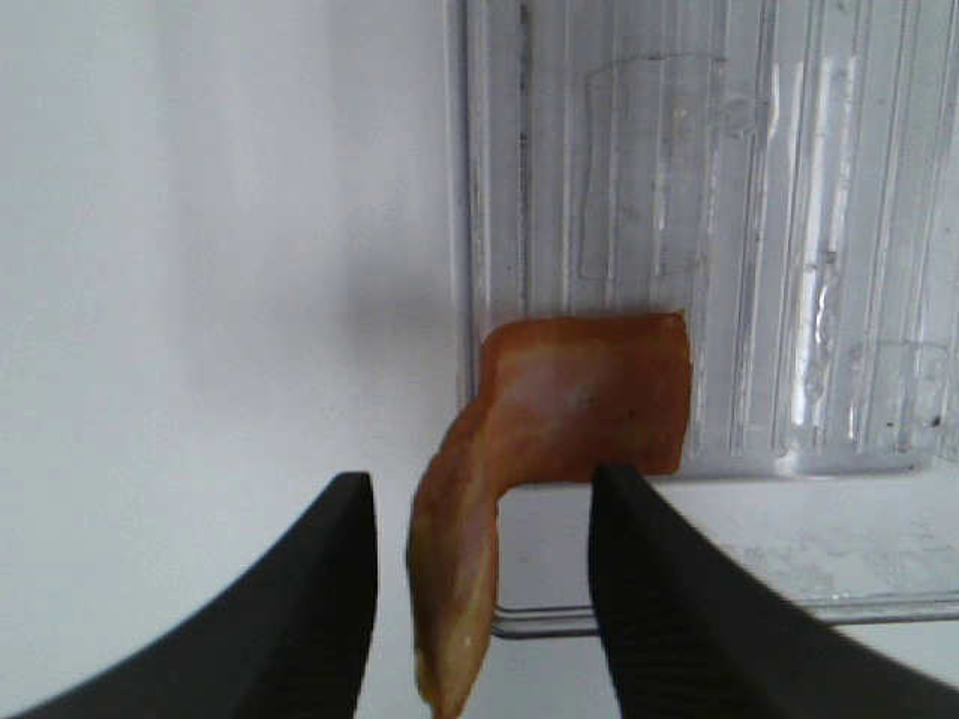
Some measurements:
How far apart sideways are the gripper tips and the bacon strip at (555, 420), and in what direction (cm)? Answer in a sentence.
The left/right displacement of the bacon strip at (555, 420) relative to the tool tip is 2.1 centimetres right.
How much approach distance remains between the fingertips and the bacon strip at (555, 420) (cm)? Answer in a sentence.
In the pointing direction, the distance still to close between the jaws and the bacon strip at (555, 420) is 6.2 centimetres.
